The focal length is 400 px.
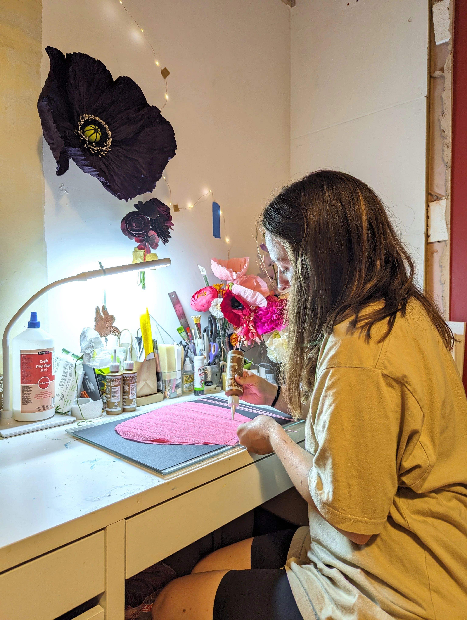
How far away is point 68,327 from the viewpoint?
3.95 feet

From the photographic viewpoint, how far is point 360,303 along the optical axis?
2.30 ft

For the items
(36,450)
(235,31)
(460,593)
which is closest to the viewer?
(460,593)

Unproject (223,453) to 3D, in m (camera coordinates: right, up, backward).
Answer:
(-0.02, -0.31, -0.88)

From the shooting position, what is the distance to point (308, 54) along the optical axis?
1.88 metres

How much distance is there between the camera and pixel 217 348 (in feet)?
4.71

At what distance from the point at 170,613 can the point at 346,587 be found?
361 millimetres

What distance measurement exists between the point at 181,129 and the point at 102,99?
370mm

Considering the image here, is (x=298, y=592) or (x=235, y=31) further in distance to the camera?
(x=235, y=31)

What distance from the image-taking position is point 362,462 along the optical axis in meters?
0.58

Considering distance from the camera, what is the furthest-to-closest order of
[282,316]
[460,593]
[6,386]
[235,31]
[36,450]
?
[235,31]
[282,316]
[6,386]
[36,450]
[460,593]

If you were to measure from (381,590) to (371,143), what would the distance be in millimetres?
1570

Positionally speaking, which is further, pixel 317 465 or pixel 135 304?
pixel 135 304

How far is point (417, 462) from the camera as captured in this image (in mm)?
605

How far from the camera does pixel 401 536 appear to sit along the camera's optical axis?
628 millimetres

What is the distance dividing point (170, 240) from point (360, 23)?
1.23 metres

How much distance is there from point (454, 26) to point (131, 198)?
131 cm

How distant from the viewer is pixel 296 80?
1.92 metres

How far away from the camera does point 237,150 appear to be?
1703 mm

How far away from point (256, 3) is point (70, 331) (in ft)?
5.34

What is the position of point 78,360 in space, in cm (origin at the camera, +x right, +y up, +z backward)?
(-45, -14, -115)

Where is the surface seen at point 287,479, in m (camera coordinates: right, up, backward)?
(0.14, -0.44, -1.03)

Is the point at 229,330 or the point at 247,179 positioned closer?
the point at 229,330
